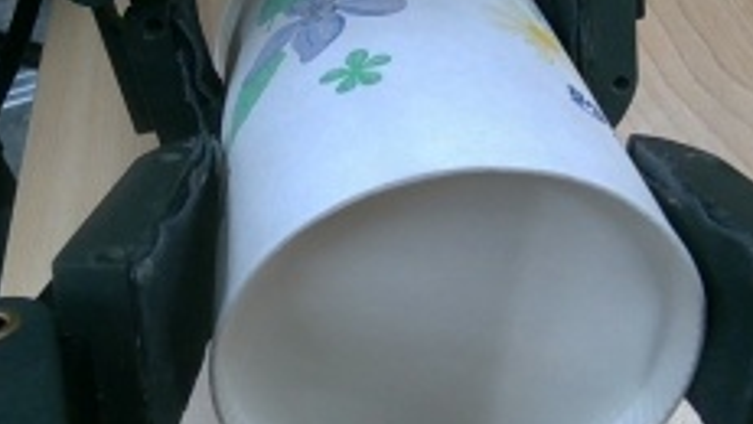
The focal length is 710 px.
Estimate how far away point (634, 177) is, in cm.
7.0
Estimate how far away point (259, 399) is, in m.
0.07
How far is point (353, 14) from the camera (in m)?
0.08
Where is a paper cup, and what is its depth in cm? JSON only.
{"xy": [457, 340], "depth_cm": 7.1}
